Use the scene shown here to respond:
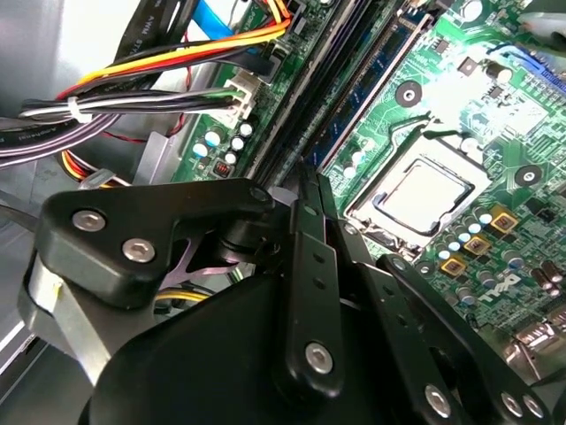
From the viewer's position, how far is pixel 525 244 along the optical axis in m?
0.194

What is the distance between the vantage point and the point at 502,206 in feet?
0.601

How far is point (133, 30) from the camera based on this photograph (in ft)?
0.359

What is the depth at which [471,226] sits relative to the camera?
18.4 centimetres

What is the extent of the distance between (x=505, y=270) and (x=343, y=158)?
12.1 cm

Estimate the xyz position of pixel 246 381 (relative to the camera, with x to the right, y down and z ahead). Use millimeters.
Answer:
(-6, 30, 61)

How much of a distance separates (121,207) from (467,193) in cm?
16.3

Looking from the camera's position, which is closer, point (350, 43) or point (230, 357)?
point (230, 357)

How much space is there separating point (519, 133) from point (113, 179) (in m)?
0.205

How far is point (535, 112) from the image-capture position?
157 mm

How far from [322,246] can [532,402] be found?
2.49 inches

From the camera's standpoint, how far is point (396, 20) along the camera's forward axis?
139 millimetres

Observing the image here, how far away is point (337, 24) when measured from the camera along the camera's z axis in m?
0.129

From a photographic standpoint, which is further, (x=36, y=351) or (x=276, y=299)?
(x=36, y=351)

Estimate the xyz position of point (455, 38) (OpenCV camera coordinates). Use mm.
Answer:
(73, -72, 146)

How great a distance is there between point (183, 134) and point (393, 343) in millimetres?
159

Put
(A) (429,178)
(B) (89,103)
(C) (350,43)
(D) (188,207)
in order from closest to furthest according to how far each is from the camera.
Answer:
(D) (188,207), (B) (89,103), (C) (350,43), (A) (429,178)

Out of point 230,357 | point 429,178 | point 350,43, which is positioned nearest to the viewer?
point 230,357

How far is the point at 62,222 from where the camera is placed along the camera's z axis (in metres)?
0.070

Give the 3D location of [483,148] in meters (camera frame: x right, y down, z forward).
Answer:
(0.098, -0.030, 0.168)

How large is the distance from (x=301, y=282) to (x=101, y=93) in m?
0.099

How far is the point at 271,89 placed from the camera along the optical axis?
166mm

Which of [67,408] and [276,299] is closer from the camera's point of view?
[276,299]
